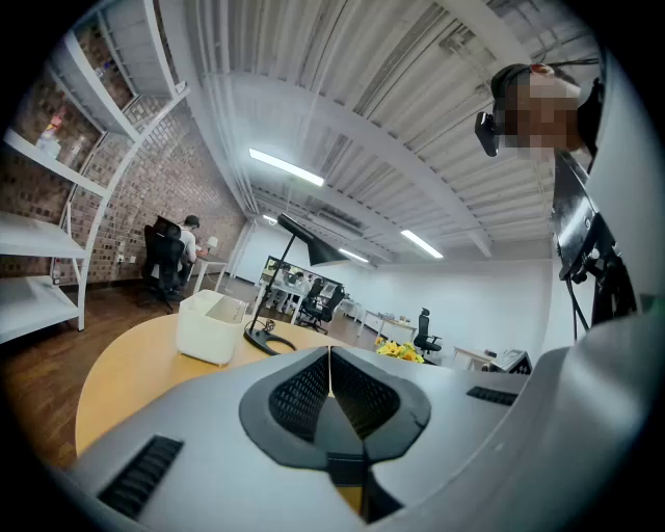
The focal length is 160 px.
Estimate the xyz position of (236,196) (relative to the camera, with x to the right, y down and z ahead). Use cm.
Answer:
(-247.8, -172.8, 351.1)

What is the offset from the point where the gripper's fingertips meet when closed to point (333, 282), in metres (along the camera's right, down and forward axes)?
(0.009, 0.544, 4.941)

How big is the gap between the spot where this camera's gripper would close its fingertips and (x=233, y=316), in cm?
43.4

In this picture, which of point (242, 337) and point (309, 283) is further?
point (309, 283)

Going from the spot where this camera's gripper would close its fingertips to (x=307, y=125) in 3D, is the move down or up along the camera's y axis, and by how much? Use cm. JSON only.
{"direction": "up", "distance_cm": 168.9}

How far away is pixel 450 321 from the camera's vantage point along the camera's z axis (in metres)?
2.860

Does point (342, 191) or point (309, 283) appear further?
point (309, 283)

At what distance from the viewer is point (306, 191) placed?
2.903 metres

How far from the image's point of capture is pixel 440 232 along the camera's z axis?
2.904m

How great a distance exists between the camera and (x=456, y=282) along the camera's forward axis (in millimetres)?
3067

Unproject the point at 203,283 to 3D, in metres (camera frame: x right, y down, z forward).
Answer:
(-2.774, 0.419, 2.804)

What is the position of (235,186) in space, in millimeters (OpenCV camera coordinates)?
(-2327, -1855, 3198)

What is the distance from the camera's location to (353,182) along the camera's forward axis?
2598 millimetres

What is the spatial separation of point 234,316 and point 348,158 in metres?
2.494

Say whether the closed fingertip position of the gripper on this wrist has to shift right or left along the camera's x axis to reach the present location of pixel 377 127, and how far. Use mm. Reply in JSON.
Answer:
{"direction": "right", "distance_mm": 507}

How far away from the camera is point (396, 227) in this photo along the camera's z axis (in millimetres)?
3386

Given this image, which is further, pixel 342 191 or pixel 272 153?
pixel 342 191

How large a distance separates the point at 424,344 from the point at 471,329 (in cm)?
100.8

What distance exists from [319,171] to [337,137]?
0.906 meters

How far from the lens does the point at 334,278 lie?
513.2 cm

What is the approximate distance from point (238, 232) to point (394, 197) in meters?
4.842

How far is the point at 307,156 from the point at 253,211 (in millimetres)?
3241

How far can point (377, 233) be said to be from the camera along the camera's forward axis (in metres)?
4.030

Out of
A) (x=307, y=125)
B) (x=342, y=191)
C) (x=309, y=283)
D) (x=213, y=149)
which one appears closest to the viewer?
(x=307, y=125)

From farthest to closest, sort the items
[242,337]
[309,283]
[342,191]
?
[309,283]
[342,191]
[242,337]

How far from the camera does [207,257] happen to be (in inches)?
87.03

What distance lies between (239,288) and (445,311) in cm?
521.1
